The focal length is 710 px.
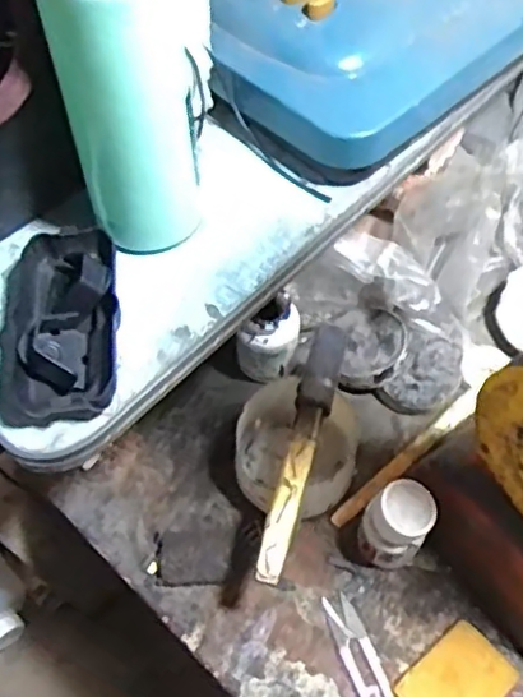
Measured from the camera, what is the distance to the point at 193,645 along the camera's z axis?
48.9cm

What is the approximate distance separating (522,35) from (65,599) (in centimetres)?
75.5

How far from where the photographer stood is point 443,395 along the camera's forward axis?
0.567 meters

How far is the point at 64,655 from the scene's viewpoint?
2.857 feet

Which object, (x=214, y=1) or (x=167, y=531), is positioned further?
(x=167, y=531)

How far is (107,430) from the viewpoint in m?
0.370

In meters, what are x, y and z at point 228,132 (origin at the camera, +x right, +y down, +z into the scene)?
(-0.022, -0.148, 0.487)

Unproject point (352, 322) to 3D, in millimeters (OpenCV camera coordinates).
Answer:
(76, -22, 602)

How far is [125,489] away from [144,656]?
0.408 m

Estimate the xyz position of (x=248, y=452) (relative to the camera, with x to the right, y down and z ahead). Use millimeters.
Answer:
(-11, 80, 549)

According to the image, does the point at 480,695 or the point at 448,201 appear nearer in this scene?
the point at 480,695

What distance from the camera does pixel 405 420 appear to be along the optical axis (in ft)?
1.875

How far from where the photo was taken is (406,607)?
50.3 centimetres

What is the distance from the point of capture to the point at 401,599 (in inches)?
19.86

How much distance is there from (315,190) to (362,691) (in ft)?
1.077

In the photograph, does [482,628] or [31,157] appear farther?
[482,628]

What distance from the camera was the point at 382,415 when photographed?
573mm

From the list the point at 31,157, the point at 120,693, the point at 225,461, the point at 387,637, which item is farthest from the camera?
the point at 120,693

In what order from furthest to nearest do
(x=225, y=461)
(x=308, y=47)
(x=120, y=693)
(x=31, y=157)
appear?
1. (x=120, y=693)
2. (x=225, y=461)
3. (x=308, y=47)
4. (x=31, y=157)

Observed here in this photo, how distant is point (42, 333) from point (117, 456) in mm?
214

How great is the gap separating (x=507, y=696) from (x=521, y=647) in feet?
0.106

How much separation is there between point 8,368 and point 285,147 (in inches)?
8.70

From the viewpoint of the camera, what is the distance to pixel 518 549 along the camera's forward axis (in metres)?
0.440
